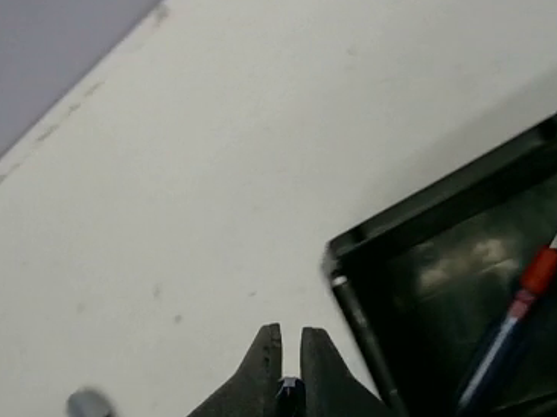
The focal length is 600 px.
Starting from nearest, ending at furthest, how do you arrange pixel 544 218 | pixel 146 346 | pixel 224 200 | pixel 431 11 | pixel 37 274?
pixel 544 218 < pixel 431 11 < pixel 224 200 < pixel 146 346 < pixel 37 274

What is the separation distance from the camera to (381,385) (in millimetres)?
297

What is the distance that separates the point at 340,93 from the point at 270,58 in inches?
2.22

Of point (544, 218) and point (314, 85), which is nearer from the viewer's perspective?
point (544, 218)

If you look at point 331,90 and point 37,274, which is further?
point 37,274

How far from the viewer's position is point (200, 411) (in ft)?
0.30

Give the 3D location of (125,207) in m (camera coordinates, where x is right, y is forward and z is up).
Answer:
(-0.116, 0.458, 0.000)

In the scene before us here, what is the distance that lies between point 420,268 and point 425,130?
75mm

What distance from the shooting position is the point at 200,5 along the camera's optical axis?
1.365 ft

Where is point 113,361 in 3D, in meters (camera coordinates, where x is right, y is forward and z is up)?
(-0.130, 0.468, -0.121)

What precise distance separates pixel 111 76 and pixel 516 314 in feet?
1.11

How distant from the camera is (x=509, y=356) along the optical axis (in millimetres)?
289

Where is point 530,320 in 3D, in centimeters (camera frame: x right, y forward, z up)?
(12.5, 28.9, -5.5)

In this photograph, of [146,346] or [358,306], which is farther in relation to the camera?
[146,346]

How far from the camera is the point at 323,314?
36.3 cm

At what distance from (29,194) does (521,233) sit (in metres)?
0.41

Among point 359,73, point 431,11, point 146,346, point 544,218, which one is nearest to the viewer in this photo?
point 544,218

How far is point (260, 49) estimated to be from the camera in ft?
1.27

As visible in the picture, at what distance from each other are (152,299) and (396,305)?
19.8 centimetres

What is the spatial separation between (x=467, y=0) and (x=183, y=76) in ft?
0.65

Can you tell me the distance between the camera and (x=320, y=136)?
364mm

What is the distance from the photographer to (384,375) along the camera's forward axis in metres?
0.30

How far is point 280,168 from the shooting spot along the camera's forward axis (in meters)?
0.38
